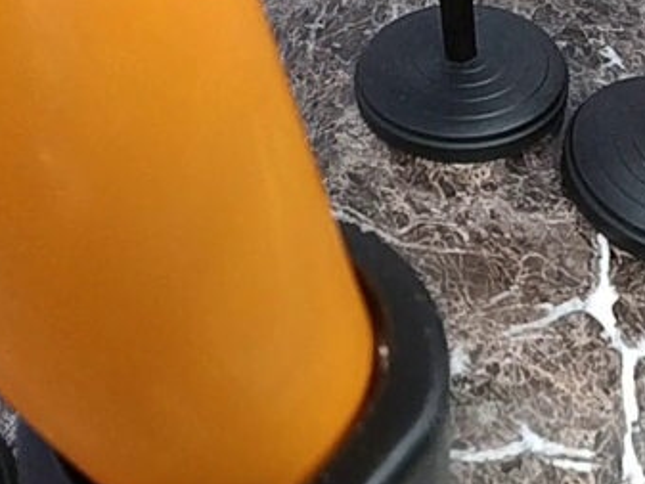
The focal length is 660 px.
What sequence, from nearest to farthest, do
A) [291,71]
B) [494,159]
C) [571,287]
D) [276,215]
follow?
[276,215] → [571,287] → [494,159] → [291,71]

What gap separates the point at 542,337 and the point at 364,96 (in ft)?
0.495

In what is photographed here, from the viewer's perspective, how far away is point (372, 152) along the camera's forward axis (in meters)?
0.323

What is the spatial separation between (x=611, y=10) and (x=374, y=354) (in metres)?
0.378

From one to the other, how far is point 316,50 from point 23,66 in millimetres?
360

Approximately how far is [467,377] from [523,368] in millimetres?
22

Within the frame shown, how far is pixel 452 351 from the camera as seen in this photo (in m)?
0.255

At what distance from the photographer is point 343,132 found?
0.333 m

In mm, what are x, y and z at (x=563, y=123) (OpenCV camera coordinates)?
(120, -62, 313)

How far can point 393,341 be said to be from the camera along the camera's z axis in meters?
0.057

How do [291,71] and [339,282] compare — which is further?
[291,71]

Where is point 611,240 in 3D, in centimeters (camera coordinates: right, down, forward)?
(12.5, -0.3, 26.6)

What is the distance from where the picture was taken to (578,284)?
26.0 cm

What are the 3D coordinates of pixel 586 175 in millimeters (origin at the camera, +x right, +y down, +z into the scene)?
(115, -31, 272)

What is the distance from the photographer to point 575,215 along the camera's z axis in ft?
0.919

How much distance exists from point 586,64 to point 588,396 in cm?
19.3

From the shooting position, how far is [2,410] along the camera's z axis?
0.926 feet

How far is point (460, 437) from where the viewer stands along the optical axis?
0.235 meters

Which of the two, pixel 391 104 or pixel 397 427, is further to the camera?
pixel 391 104

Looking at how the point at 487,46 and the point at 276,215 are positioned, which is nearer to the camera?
the point at 276,215

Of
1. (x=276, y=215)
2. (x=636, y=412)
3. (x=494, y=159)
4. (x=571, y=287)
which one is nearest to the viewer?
(x=276, y=215)

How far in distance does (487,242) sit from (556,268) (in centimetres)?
3.2

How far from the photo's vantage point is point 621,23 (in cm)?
34.9
